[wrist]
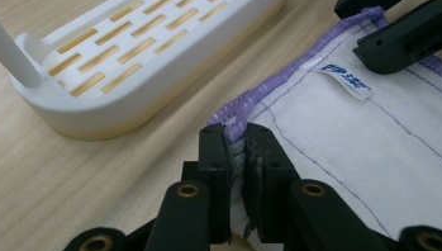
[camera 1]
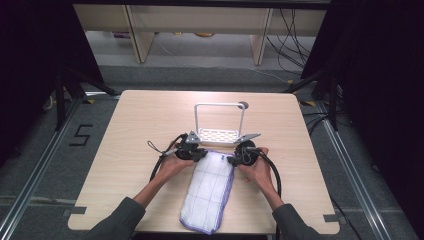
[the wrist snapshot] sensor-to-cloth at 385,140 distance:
10.4cm.
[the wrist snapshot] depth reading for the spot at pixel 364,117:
11.1cm.
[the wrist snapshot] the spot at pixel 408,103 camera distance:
11.7cm.
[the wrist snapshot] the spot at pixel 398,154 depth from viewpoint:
10.1cm.
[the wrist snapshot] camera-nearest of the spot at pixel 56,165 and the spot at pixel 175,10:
The spot at pixel 56,165.
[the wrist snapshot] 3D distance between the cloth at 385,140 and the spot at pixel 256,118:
4.8cm.
